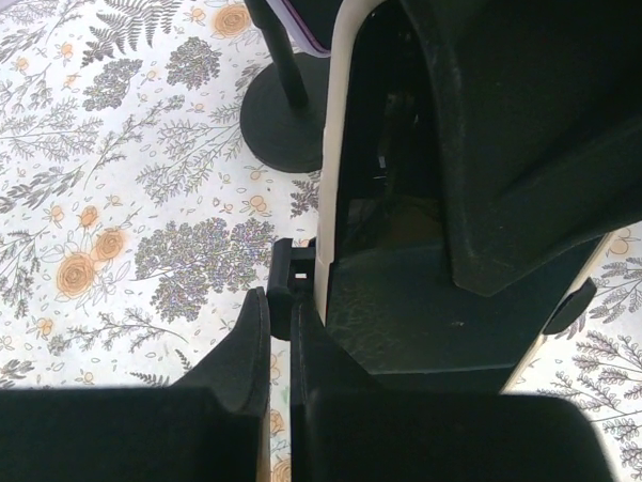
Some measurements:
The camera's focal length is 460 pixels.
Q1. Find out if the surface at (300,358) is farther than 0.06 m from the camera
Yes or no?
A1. Yes.

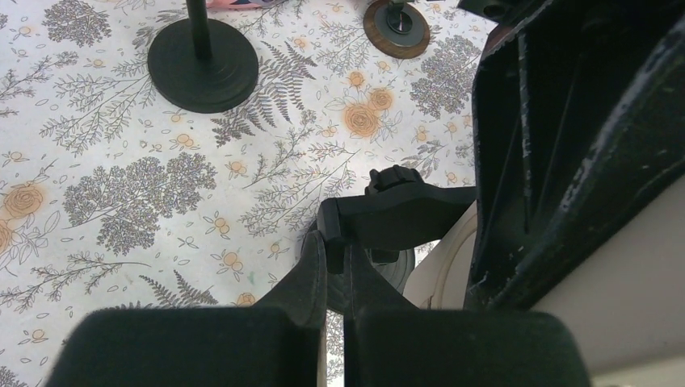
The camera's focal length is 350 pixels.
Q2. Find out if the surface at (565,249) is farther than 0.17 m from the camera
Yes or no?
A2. No.

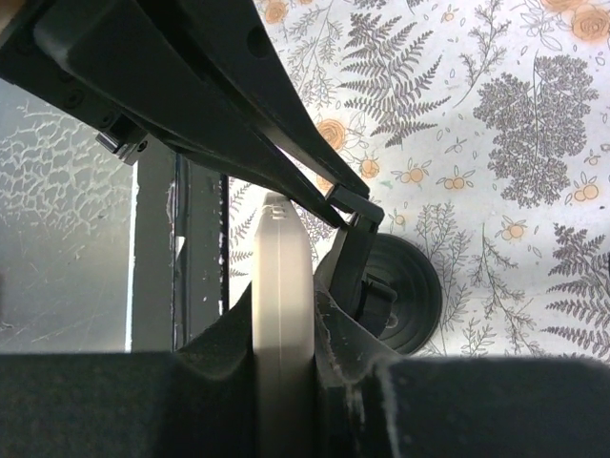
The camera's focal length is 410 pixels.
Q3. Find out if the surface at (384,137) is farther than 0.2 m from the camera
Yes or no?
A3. Yes.

